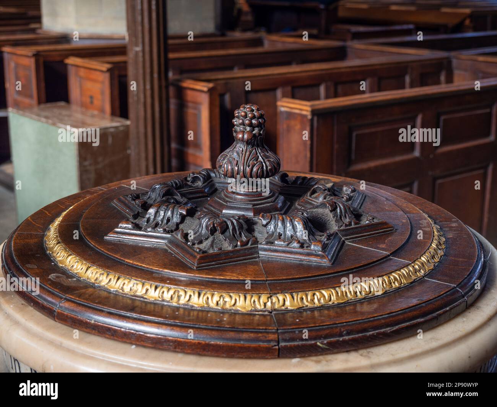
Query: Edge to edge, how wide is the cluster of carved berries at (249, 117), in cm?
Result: That'd be about 5.1 cm.
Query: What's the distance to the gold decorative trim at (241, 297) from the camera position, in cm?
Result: It's roughly 137.2 cm from the lens.
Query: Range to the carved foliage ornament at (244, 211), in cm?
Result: 156.8 cm, roughly.
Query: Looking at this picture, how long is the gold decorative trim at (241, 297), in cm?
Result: 55.0 cm, roughly.
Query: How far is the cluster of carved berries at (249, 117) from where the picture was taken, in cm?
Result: Around 156.6 cm.
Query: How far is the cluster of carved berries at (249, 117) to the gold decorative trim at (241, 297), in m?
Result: Around 0.334 m, point to point.
